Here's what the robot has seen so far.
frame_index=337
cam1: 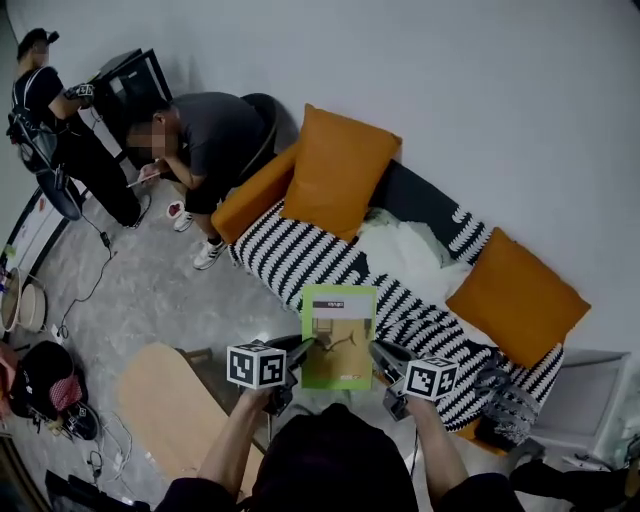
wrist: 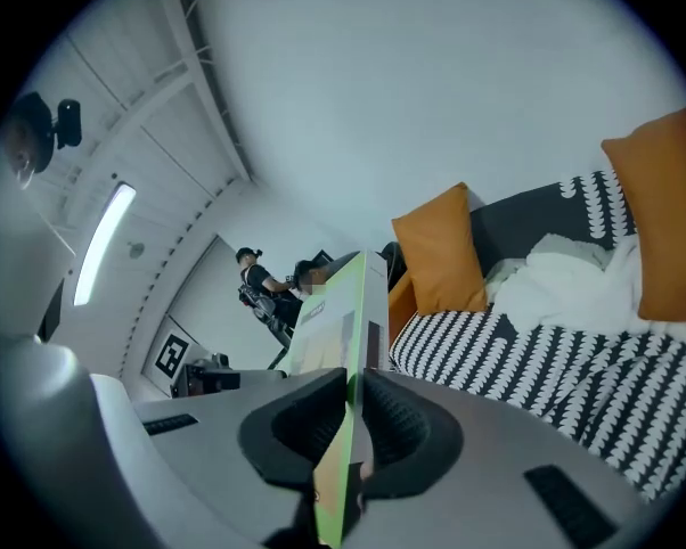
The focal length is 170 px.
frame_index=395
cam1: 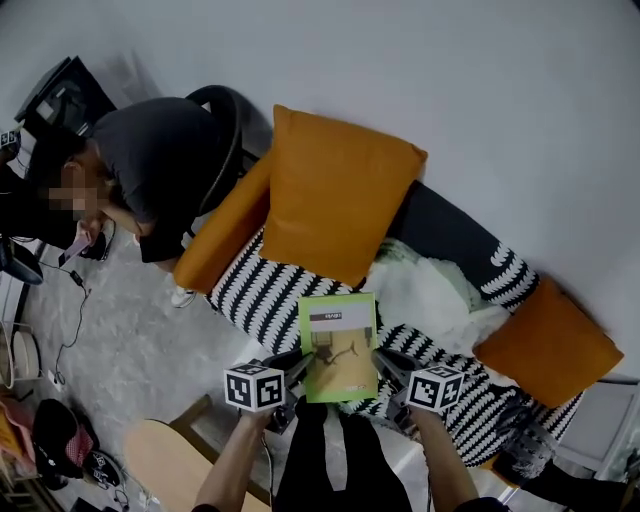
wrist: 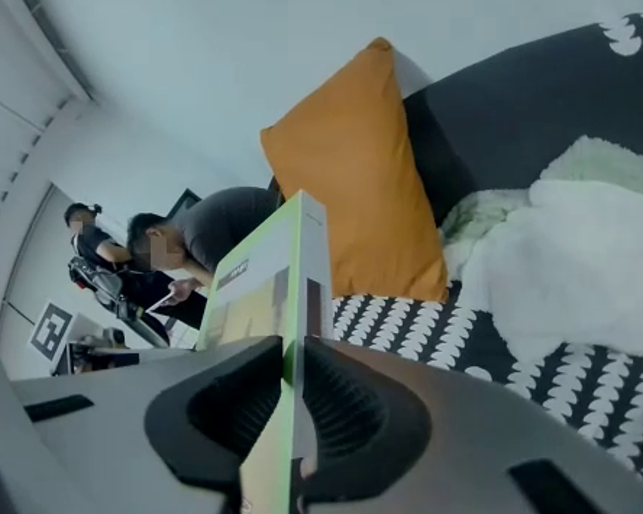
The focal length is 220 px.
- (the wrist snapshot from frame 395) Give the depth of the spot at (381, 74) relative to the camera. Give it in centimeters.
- around 31 centimeters
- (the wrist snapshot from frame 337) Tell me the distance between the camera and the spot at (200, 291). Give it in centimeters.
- around 267 centimeters
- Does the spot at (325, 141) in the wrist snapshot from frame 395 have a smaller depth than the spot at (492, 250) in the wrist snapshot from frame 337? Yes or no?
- yes
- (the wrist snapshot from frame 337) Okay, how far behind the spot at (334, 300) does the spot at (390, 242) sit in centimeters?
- around 124 centimeters
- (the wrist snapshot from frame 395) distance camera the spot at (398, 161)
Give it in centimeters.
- around 32 centimeters
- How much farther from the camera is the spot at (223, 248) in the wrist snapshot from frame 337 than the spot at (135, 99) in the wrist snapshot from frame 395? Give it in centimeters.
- 172 centimeters
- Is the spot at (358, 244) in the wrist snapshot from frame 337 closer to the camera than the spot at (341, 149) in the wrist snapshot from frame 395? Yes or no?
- no
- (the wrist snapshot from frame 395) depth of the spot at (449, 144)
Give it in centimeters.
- around 35 centimeters
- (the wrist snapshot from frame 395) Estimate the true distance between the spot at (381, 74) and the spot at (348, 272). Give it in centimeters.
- around 39 centimeters
